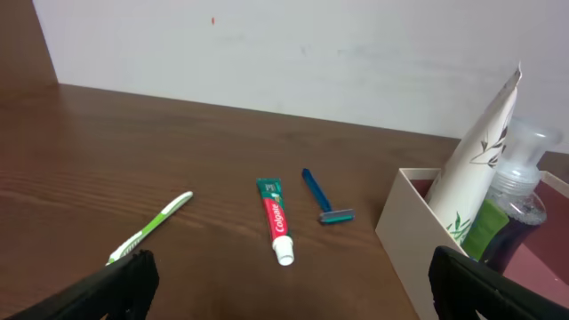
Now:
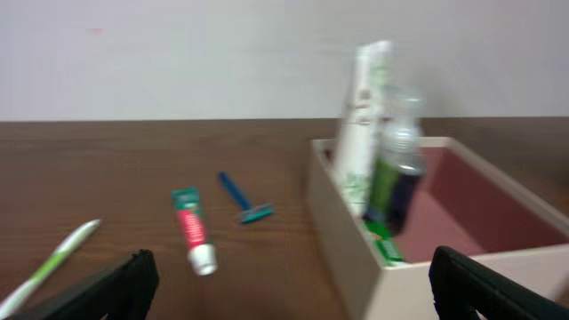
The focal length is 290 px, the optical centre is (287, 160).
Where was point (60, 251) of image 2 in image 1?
[162, 212]
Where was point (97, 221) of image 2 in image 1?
[190, 193]
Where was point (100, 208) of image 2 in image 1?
[196, 181]
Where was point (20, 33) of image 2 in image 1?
[155, 19]
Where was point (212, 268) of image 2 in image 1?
[290, 259]
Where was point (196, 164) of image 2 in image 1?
[281, 157]
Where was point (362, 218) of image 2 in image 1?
hidden
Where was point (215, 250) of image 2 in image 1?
[293, 243]
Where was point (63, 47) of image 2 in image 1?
[184, 34]
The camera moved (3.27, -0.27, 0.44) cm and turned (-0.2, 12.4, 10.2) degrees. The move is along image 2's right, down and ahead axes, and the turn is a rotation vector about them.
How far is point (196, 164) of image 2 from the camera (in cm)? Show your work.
Same point in image 1: (281, 157)
Lens distortion: small
Corrected for the turn = (281, 157) rotated by (0.2, -12.4, -10.2) degrees = (217, 163)
Shift in x = 217 - 196 = 21 px
Pixels from centre = 217 - 287 = -70 px
Depth = (focal length · move right - pixels from centre · move ahead) / shift = (290 · 3.27 - (-70) · 0.44) / 21 = (948.3 - (-30.8)) / 21 = 979.1 / 21 = 46.6 cm
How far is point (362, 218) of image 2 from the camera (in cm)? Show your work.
Same point in image 1: hidden, so can't triangulate
Estimated depth ≈ 33.6 cm
